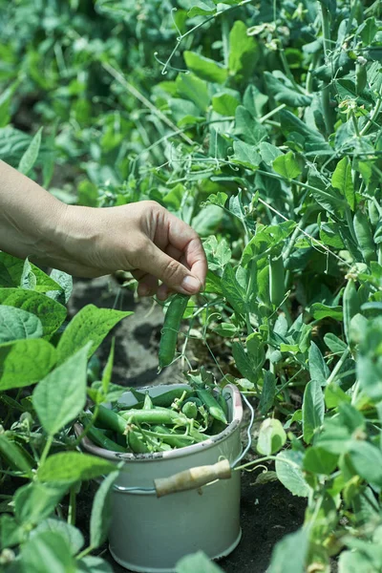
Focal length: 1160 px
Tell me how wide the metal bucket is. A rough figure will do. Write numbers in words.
Eighteen centimetres
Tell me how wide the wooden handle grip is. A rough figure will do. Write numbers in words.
Two centimetres
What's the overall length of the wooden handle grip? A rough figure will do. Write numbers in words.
Seven centimetres
